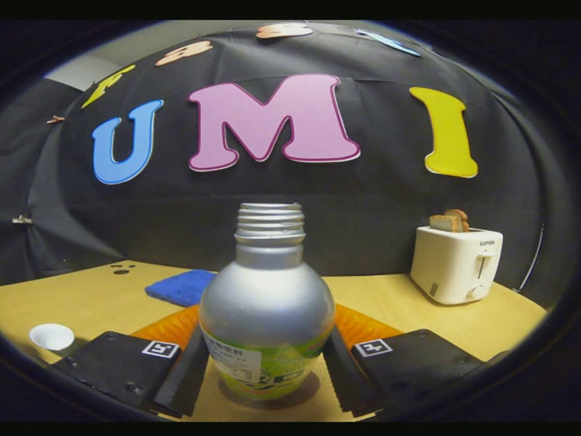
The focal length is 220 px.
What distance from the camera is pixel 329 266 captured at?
0.478 metres

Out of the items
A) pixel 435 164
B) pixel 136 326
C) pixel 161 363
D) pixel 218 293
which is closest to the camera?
pixel 161 363

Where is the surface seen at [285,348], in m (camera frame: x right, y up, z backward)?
(0.000, -0.062, -0.076)

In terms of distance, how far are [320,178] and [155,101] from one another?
54.2cm

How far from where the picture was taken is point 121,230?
540 millimetres

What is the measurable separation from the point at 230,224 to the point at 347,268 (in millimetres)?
294

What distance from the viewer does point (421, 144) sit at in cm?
38.9

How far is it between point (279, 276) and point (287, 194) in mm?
377

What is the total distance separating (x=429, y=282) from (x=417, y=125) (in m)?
0.364

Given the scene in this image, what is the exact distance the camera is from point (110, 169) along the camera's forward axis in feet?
1.660

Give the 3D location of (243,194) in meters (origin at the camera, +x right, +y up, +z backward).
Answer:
(-0.103, 0.061, -0.472)

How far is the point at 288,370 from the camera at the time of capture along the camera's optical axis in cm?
8.2

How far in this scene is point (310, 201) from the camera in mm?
454

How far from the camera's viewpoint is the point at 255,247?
90 mm

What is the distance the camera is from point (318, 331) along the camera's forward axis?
0.085m

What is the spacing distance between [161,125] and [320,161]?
44.3cm

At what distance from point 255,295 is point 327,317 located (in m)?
0.038

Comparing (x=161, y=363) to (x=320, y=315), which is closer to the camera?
(x=161, y=363)

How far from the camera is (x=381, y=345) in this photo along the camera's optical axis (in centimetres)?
7.4

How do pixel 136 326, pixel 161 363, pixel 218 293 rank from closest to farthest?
1. pixel 161 363
2. pixel 218 293
3. pixel 136 326

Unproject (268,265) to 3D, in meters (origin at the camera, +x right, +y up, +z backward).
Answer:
(-0.009, -0.023, -0.091)

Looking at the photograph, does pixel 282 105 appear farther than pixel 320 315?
Yes

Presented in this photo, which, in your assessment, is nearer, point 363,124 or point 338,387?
point 338,387
